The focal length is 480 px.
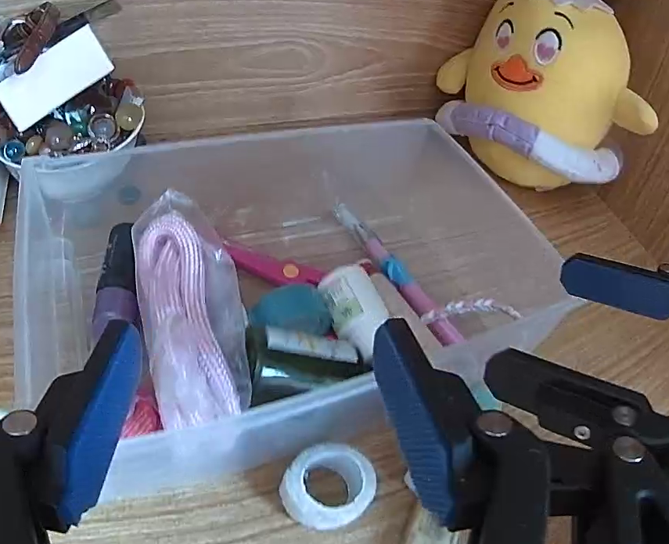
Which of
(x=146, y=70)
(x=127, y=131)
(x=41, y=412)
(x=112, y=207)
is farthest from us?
(x=146, y=70)

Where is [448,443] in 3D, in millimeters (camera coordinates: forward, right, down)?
(79, 21, 30)

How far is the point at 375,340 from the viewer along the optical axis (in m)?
0.122

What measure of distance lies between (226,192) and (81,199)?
0.286 ft

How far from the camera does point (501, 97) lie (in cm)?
35.5

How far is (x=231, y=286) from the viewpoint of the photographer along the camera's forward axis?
0.200m

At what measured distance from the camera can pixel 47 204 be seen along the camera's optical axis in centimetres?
22.8

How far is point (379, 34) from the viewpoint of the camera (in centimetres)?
38.6

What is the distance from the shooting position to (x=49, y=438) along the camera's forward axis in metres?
0.070

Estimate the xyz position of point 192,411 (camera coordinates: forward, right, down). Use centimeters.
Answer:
(15.8, -4.8, 5.0)

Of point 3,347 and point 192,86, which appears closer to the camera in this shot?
point 3,347

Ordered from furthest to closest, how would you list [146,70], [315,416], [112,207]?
1. [146,70]
2. [112,207]
3. [315,416]

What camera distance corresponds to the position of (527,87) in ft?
1.108

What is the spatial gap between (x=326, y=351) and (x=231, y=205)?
0.429 feet

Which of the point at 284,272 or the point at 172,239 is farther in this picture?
the point at 284,272

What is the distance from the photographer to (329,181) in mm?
312

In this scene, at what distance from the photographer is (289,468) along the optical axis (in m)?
0.194

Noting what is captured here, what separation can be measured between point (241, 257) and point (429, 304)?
11.7cm

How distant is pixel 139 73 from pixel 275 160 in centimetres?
14.7

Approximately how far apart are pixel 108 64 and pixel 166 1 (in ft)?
0.290

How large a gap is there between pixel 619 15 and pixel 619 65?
9.2 centimetres

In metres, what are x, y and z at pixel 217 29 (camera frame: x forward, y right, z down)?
(0.324, -0.085, -0.184)

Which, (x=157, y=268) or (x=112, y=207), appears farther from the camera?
(x=112, y=207)
